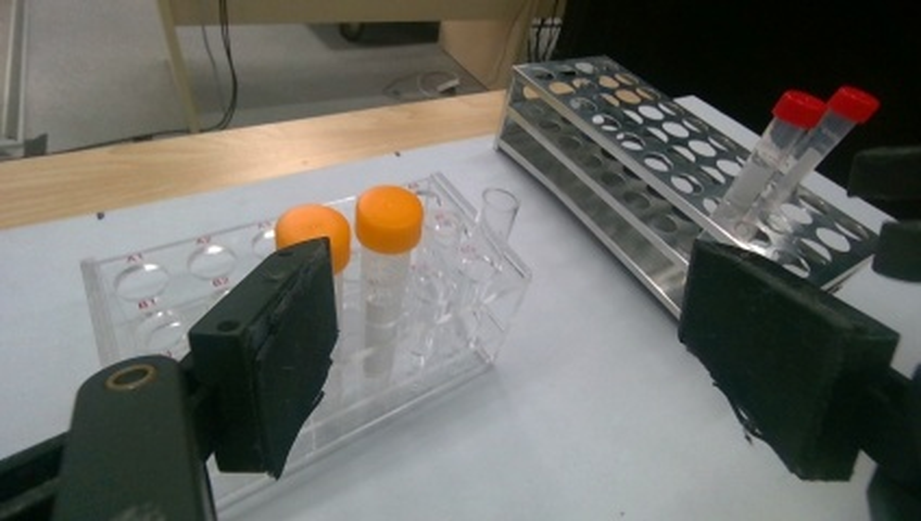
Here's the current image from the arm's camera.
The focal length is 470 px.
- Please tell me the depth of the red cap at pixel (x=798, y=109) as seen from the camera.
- About 233 millimetres
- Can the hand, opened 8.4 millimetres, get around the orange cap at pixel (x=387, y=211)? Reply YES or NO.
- NO
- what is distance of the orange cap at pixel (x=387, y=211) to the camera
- About 142 millimetres
